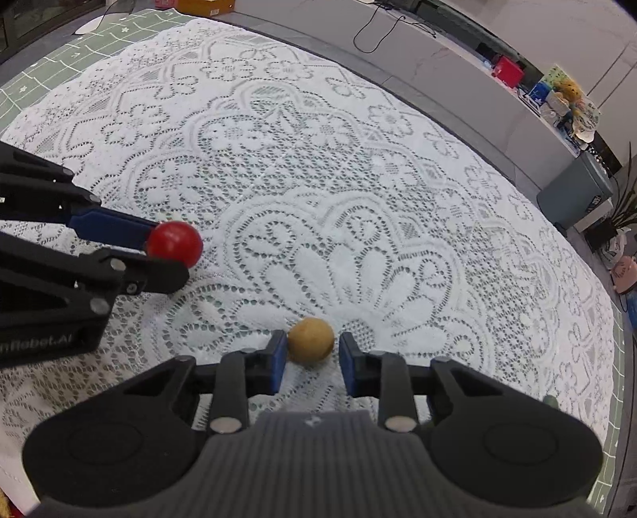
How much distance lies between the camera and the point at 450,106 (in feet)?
4.03

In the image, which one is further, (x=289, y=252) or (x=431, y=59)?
(x=431, y=59)

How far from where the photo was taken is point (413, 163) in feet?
0.94

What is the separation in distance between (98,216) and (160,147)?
0.426ft

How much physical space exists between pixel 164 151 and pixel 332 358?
20.8 centimetres

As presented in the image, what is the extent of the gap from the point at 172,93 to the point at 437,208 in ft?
0.97

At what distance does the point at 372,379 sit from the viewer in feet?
0.32

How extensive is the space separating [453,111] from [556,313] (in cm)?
135.4

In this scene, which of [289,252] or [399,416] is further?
[289,252]

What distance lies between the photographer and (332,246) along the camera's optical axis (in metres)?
0.22

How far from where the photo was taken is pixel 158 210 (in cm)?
19.0

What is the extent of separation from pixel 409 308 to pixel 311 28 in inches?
65.25

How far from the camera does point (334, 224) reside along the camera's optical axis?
0.23m

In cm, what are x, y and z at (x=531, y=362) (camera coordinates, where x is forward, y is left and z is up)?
(22.1, -21.0, -9.0)

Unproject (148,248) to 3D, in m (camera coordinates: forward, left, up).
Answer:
(0.137, 0.085, 0.010)

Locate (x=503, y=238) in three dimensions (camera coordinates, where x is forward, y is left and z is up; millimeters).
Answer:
(283, -211, 33)

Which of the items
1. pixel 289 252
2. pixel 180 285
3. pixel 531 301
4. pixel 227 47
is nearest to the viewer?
pixel 180 285

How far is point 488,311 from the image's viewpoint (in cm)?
23.2

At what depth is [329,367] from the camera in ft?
0.58

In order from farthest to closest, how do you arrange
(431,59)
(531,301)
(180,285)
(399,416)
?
1. (431,59)
2. (531,301)
3. (180,285)
4. (399,416)

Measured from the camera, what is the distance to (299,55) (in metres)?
0.34

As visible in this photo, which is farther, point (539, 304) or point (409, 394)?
point (539, 304)

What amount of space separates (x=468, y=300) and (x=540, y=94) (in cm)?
163.9
